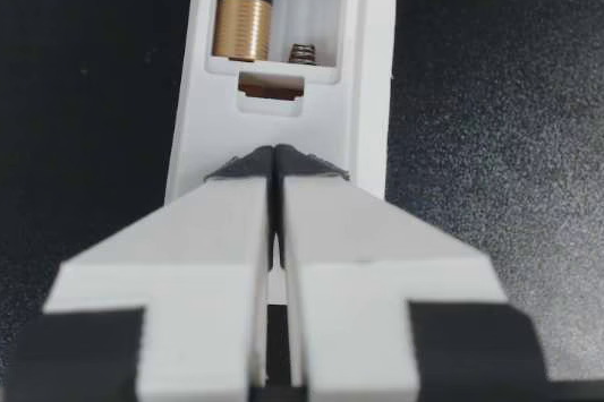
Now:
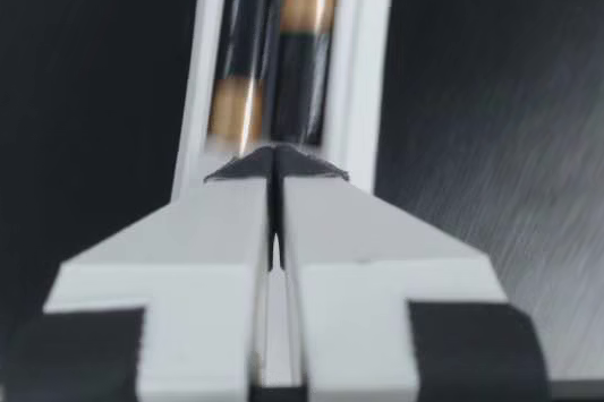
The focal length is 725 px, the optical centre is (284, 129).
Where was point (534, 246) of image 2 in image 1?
[561, 172]
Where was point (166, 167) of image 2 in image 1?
[169, 94]
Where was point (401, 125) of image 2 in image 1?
[419, 46]
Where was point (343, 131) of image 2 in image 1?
[357, 51]
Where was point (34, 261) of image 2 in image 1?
[34, 195]
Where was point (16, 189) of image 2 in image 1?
[12, 121]
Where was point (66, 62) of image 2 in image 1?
out of view
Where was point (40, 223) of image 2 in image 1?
[39, 156]
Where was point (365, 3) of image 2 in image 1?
out of view
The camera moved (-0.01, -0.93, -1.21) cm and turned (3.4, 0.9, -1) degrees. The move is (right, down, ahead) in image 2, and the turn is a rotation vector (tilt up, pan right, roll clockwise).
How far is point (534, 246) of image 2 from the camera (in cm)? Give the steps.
Same point in image 1: (561, 172)
Lens distortion: small
With the camera's turn undone = (561, 172) rotated by (-3.4, -0.9, 1) degrees = (548, 220)
Parallax in y = 220 − 246 = -26 px
Pixels from centre = 220 − 129 = 91 px
Depth = (focal length × move down − pixels from centre × move ahead) / parallax = (725 × (-0.93) − 91 × (-1.21)) / (-26) = (-674.25 − (-110.11)) / (-26) = -564.14 / (-26) = 21.7 cm
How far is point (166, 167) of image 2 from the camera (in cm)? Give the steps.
Same point in image 1: (169, 94)
Lens distortion: small
With the camera's turn undone = (169, 94) rotated by (-3.4, -0.9, 1) degrees = (158, 135)
Parallax in y = 135 − 167 = -32 px
Pixels from centre = 135 − 129 = 6 px
Depth = (focal length × move down − pixels from centre × move ahead) / parallax = (725 × (-0.93) − 6 × (-1.21)) / (-32) = (-674.25 − (-7.26)) / (-32) = -666.99 / (-32) = 20.8 cm
